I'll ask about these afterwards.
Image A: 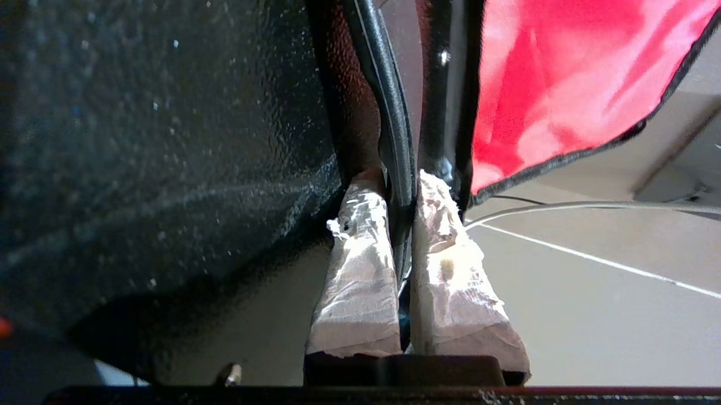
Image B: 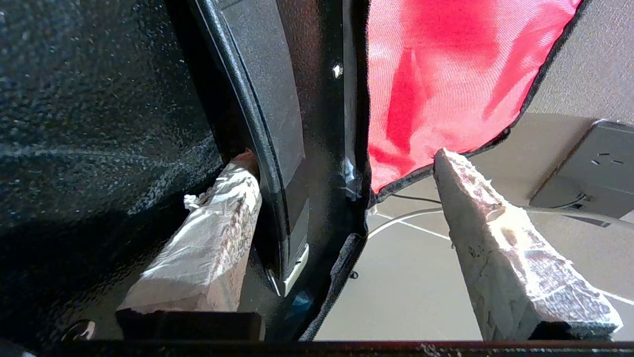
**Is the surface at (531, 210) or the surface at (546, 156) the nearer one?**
the surface at (546, 156)

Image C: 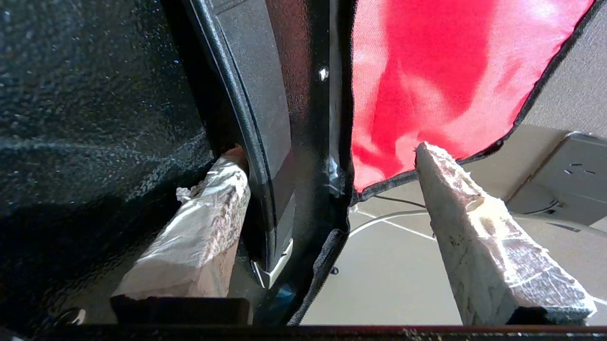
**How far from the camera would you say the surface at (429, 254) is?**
around 624 mm

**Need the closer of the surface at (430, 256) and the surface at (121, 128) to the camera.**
the surface at (121, 128)

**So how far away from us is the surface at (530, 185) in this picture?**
around 405 mm

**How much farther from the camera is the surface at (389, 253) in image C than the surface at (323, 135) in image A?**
529 mm

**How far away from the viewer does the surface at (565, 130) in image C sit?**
around 317 mm

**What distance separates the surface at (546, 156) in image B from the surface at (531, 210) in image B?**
around 119 mm

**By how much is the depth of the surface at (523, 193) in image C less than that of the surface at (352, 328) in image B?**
193 mm

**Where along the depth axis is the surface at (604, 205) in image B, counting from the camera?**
around 398 mm

